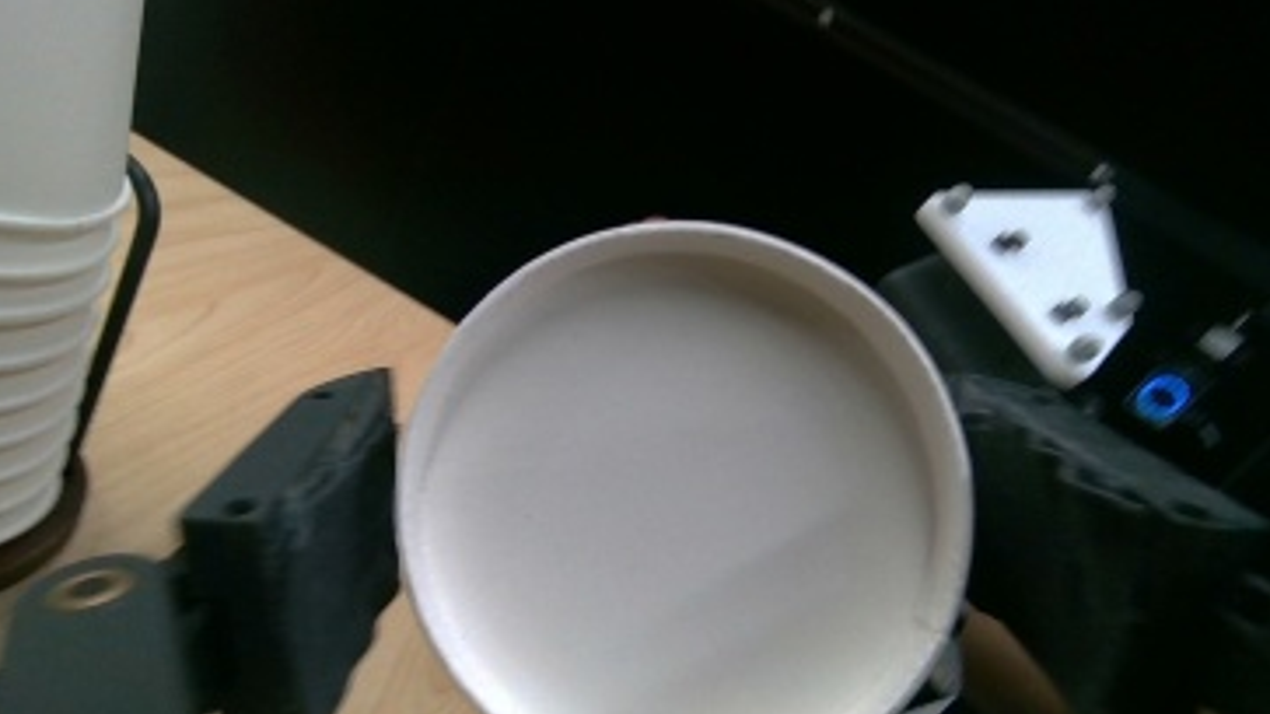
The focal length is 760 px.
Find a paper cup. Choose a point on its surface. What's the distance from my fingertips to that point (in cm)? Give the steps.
Where the fingertips would meet: pixel (659, 419), depth ≈ 11.2 cm
Paper cup: pixel (687, 512), depth ≈ 9.4 cm
Forward = object depth - fingertip depth = 9.4 - 11.2 = -1.8 cm
Right of the fingertips ≈ 0.2 cm
Down from the fingertips ≈ 1.1 cm
Distance = √(forward² + right² + down²) = √((-1.8)² + 0.2² + 1.1²) = 2.1 cm
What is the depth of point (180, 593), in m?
0.071
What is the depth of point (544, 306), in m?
0.092
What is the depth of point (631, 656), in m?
0.090
